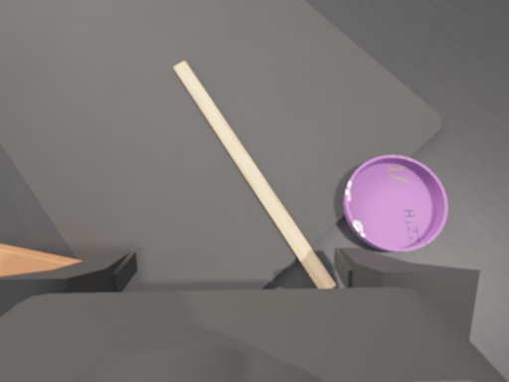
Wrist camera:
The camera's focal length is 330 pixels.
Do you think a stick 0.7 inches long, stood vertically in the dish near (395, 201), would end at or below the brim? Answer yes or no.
no
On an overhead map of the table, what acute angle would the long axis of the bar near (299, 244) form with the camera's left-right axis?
approximately 58°
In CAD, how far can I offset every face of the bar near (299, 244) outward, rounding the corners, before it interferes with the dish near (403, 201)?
approximately 1.0 inches
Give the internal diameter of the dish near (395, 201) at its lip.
approximately 1.9 inches
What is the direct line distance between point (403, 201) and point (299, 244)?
approximately 2.4 inches
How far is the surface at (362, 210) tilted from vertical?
approximately 90°
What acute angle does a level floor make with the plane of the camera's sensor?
approximately 16°
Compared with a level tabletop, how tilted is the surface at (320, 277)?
approximately 1°
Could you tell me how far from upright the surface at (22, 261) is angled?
approximately 89°
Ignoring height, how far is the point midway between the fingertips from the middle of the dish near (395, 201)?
approximately 3.5 inches
